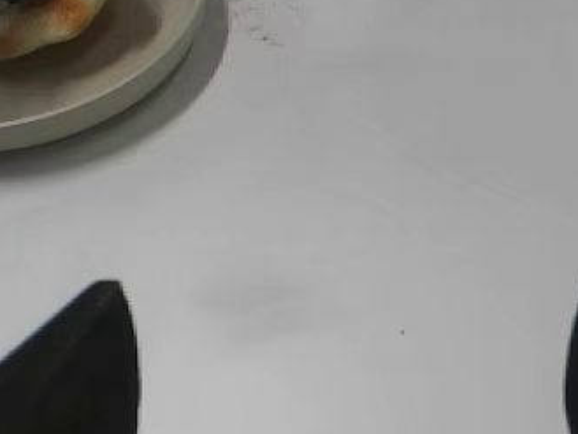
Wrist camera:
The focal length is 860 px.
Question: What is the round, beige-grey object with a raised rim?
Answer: It looks like a plate or shallow dish, only partly in view.

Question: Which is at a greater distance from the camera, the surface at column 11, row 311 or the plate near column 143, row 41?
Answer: It would be the plate near column 143, row 41.

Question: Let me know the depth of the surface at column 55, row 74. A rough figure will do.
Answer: Roughly 18 in from the viewpoint.

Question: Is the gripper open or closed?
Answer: The gripper is open, with a wide gap between its fingers.

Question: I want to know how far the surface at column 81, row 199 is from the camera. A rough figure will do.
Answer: The surface at column 81, row 199 sits about 16 in away.

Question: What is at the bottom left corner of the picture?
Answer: a black gripper finger

